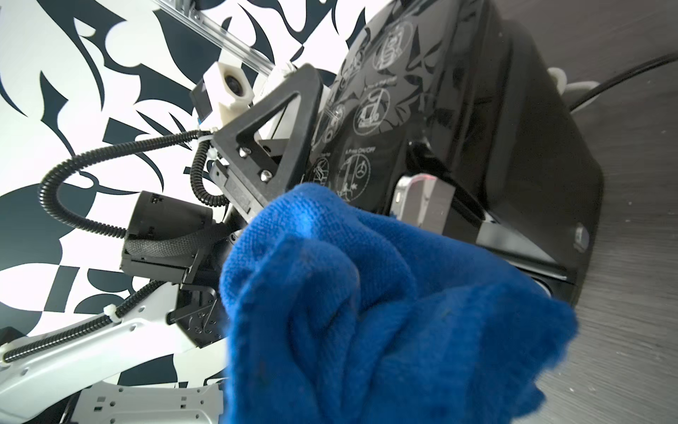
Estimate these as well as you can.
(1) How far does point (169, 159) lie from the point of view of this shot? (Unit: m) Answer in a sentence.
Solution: Point (169, 159) lies at roughly 0.632 metres from the camera.
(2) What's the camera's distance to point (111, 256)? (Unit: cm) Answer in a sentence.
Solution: The depth of point (111, 256) is 57.5 centimetres.
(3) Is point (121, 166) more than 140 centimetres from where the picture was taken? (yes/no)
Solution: no
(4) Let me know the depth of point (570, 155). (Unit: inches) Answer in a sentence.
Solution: Seen from the camera, point (570, 155) lies at a depth of 6.2 inches.
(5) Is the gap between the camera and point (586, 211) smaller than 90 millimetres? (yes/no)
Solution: no
